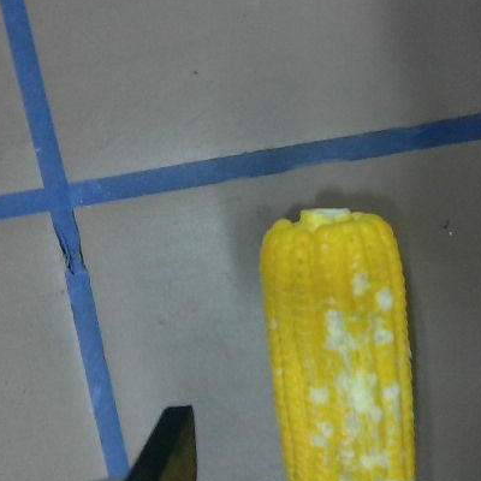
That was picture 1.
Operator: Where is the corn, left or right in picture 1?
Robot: right
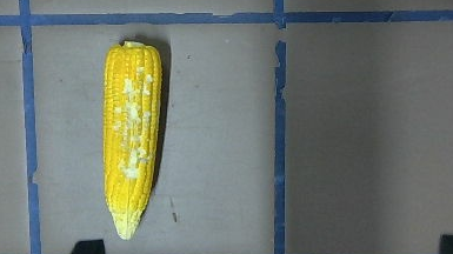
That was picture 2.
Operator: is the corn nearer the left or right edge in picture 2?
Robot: left
